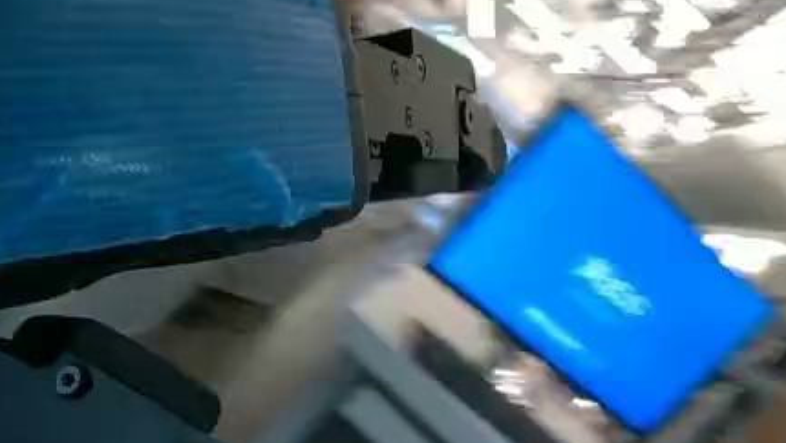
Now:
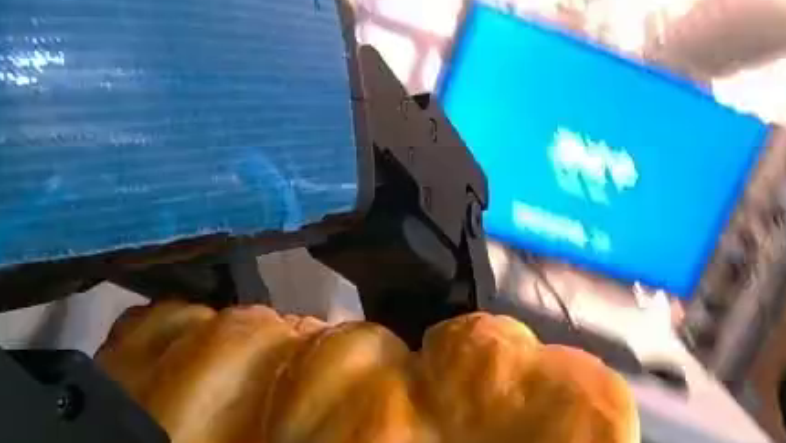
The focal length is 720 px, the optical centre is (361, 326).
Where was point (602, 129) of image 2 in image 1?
[628, 261]
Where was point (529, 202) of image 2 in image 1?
[543, 301]
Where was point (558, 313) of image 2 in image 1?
[529, 409]
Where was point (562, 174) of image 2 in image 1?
[581, 288]
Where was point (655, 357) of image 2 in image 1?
out of view
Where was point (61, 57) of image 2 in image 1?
moved
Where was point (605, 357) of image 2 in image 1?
out of view
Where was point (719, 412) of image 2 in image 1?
out of view
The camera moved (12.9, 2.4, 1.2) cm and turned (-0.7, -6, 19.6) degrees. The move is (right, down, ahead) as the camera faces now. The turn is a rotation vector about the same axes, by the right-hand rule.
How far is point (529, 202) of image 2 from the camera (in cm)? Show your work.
Match in image 1: (543, 301)
Lens distortion: small
Corrected for the turn = (543, 301) rotated by (0.7, 6, -19.6) degrees = (603, 217)
Shift in x = 603 − 529 = 74 px
Pixels from centre = 603 − 361 = 242 px
Depth = (focal length × move right − pixels from centre × move ahead) ÷ shift = (720 × 12.9 − 242 × 1.2) ÷ 74 = (9288 − 290.4) ÷ 74 = 8997.6 ÷ 74 = 121.6 cm
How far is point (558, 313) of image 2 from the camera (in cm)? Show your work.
Match in image 1: (529, 409)
Lens distortion: small
Corrected for the turn = (529, 409) rotated by (0.7, 6, -19.6) degrees = (627, 327)
Shift in x = 627 − 558 = 69 px
Pixels from centre = 627 − 361 = 266 px
Depth = (focal length × move right − pixels from centre × move ahead) ÷ shift = (720 × 12.9 − 266 × 1.2) ÷ 69 = (9288 − 319.2) ÷ 69 = 8968.8 ÷ 69 = 130.0 cm
